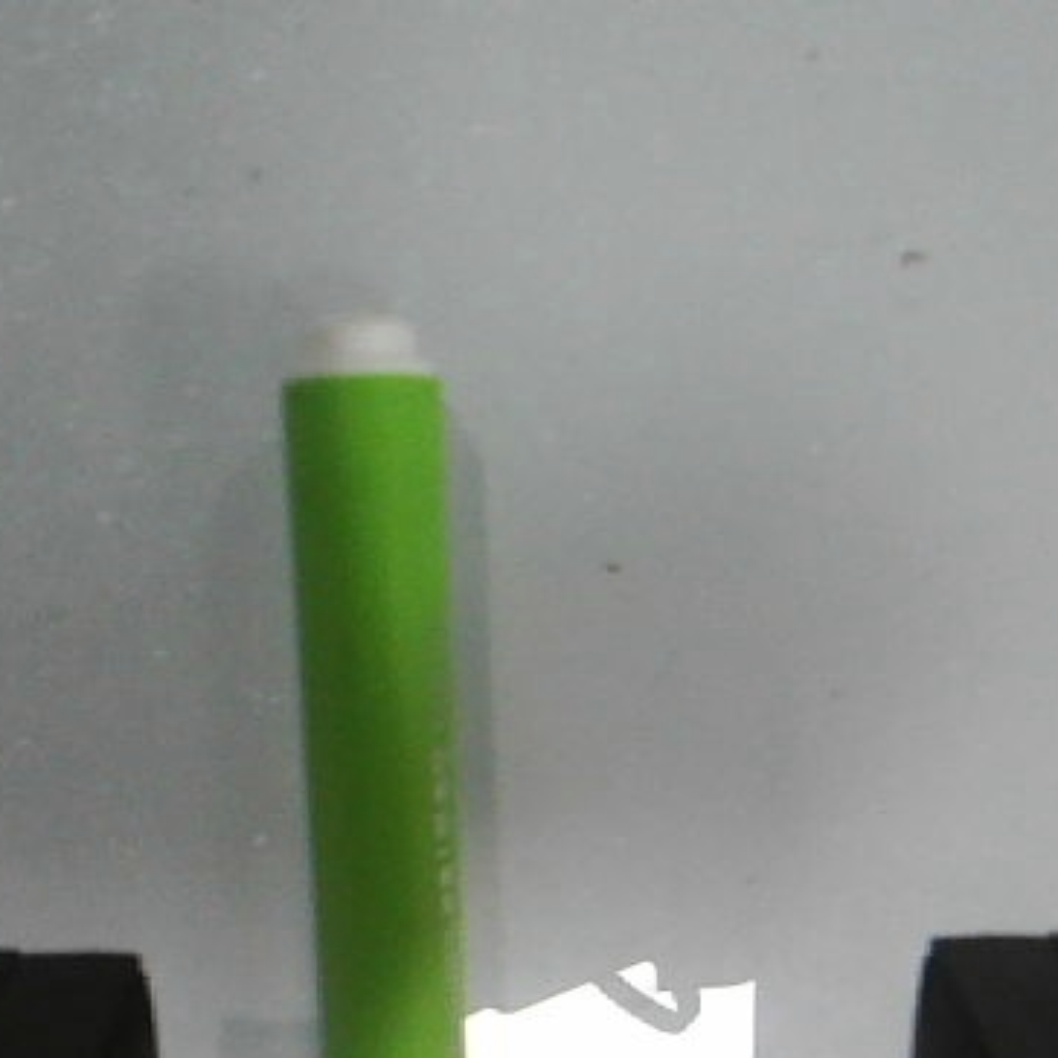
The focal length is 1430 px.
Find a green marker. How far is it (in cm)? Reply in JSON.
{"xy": [361, 408], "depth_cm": 13.3}
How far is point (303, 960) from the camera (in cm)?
15.5
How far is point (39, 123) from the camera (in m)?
0.142
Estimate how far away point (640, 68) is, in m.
0.148
